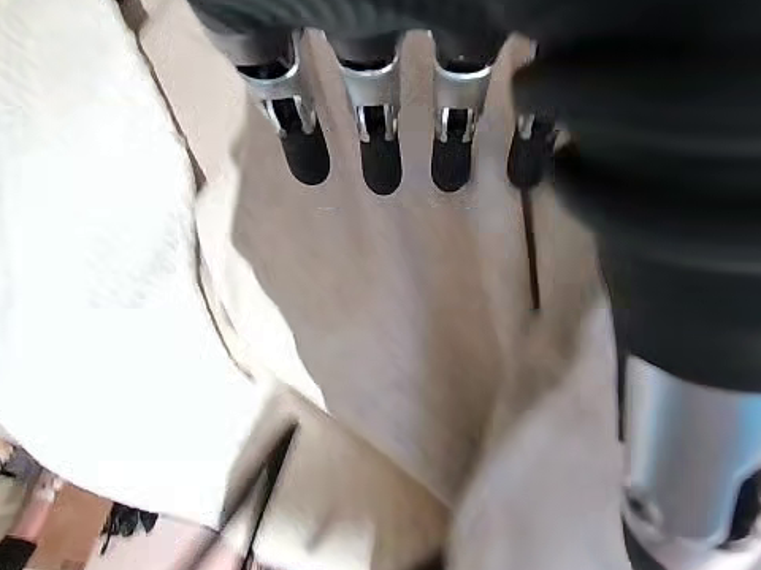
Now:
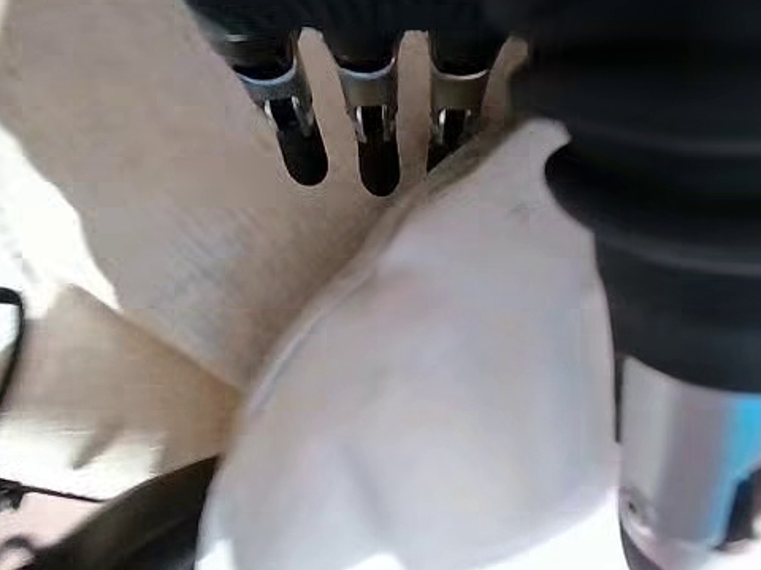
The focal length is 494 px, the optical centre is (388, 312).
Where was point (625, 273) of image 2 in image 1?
on the gripper
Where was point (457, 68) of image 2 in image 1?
on the gripper
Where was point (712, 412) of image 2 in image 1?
on the gripper
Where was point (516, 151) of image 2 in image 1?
hidden
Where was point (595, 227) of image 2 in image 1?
on the gripper
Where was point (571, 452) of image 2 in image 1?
out of view
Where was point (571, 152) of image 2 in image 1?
on the gripper
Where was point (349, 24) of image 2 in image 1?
on the gripper
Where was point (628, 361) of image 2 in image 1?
on the gripper
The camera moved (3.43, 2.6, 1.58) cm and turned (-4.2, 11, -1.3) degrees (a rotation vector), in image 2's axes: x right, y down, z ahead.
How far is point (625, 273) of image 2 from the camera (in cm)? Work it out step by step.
In image 1: it moves with the camera, so can't triangulate
Depth ≈ 6.6 cm
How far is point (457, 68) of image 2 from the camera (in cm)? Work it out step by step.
In image 1: it moves with the camera, so can't triangulate
Depth ≈ 12.1 cm
